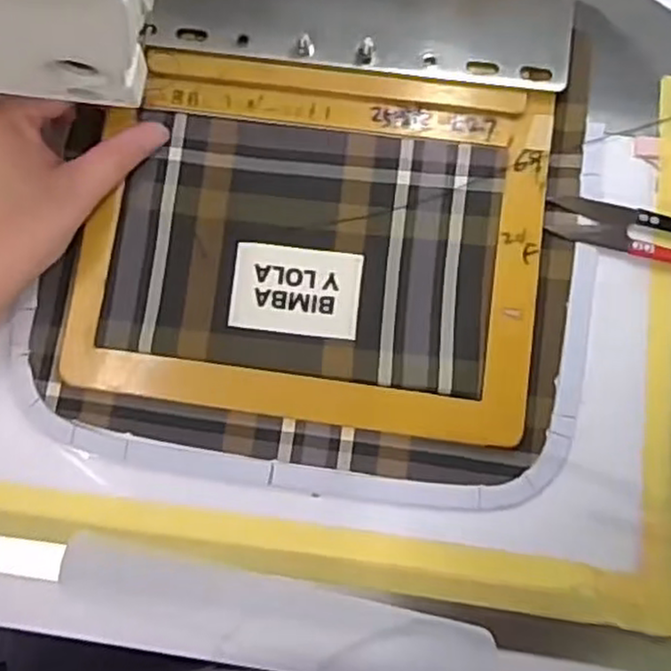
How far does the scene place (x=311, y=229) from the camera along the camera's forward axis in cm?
33.6

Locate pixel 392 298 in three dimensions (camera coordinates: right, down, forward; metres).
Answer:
(0.026, -0.018, 0.332)

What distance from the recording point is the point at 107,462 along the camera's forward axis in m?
0.32

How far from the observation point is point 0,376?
32.3 centimetres

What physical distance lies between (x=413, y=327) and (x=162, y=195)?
0.14 metres

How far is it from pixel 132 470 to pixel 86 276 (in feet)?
0.31

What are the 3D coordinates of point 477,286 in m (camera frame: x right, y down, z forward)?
(0.066, -0.024, 0.333)

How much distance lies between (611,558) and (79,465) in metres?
0.24

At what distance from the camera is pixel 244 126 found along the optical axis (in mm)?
337

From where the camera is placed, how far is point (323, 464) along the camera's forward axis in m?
0.33

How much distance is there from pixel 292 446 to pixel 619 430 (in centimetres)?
14.8

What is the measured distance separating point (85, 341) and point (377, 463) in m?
0.15

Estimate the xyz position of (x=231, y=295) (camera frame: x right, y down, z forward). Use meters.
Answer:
(-0.050, -0.019, 0.329)

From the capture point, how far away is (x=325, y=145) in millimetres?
337

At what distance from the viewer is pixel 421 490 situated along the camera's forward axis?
324 mm

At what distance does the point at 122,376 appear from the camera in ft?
1.06

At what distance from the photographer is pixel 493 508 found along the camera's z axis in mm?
322

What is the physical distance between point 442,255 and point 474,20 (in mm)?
114
